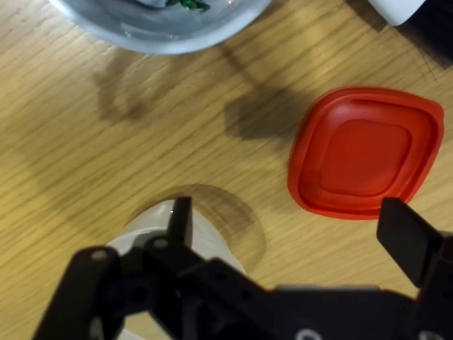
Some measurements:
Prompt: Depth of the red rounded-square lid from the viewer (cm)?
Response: Somewhere near 28.1 cm.

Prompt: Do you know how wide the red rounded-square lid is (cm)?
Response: roughly 11.5 cm

